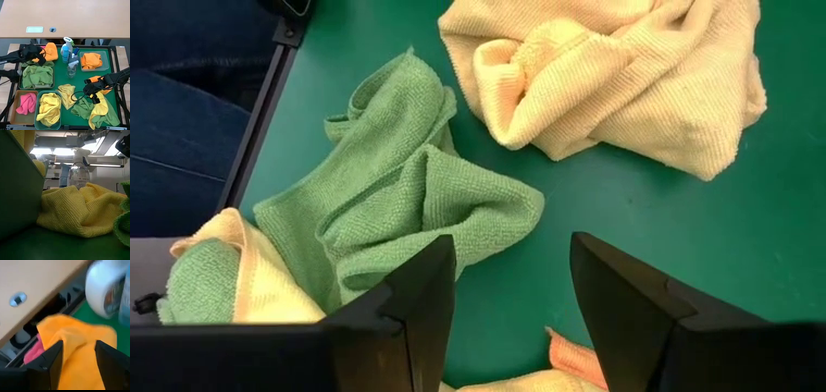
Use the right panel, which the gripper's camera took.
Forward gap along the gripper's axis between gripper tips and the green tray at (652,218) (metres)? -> Close to 0.113 m.
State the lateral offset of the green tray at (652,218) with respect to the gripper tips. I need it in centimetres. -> 10.4 cm to the right, roughly.
